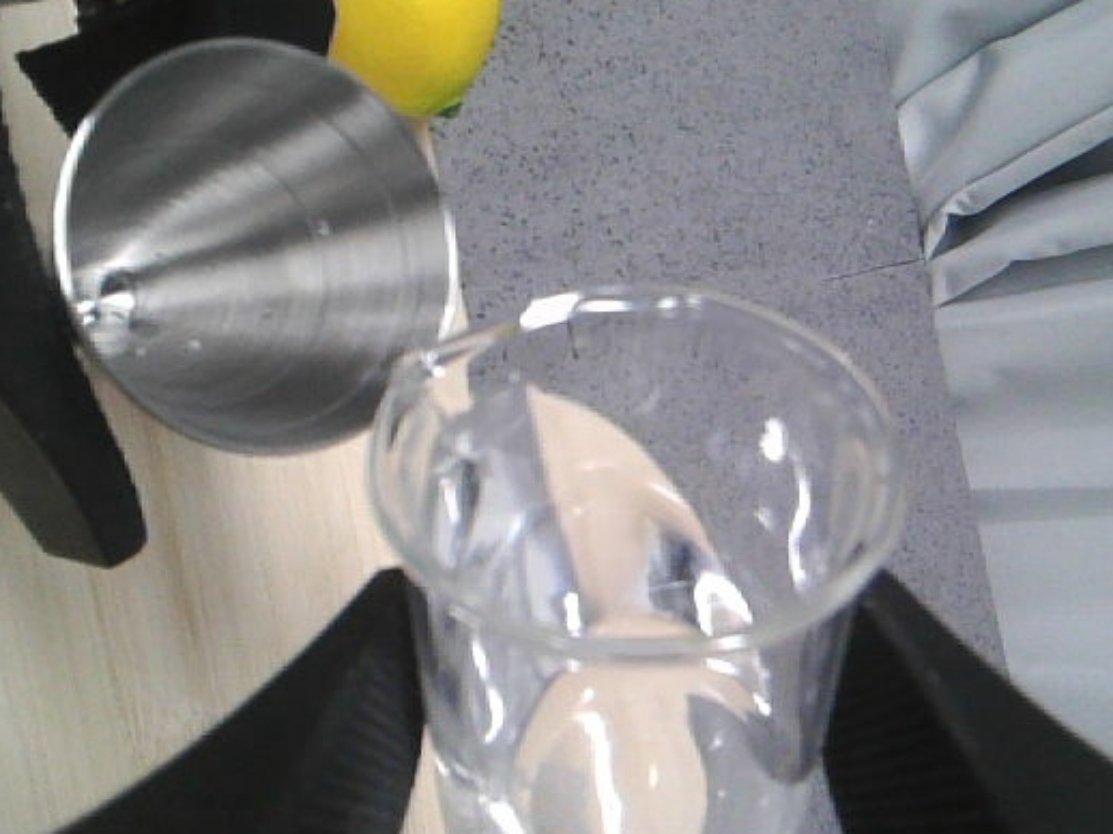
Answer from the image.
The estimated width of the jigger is 4.4 centimeters.
